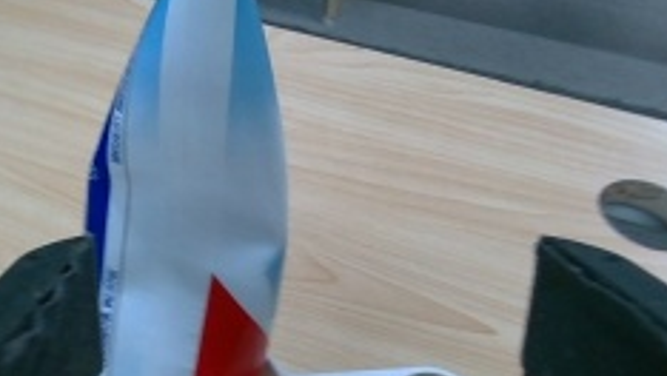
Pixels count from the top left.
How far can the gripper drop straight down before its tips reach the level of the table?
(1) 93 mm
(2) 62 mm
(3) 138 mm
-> (3) 138 mm
